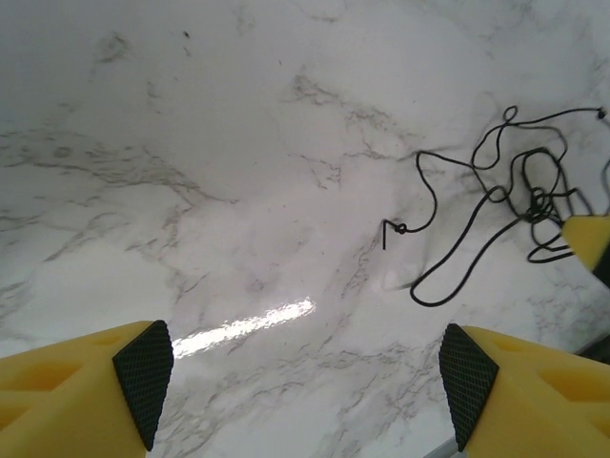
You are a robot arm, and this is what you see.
closer one? point (x=254, y=17) / point (x=20, y=130) point (x=20, y=130)
Which is at less depth: point (x=316, y=367) or point (x=248, y=126)? point (x=248, y=126)
the depth at point (x=442, y=279)? roughly 262 millimeters
Check whether the distance from the camera to point (x=274, y=376) is below 400 millimeters. yes
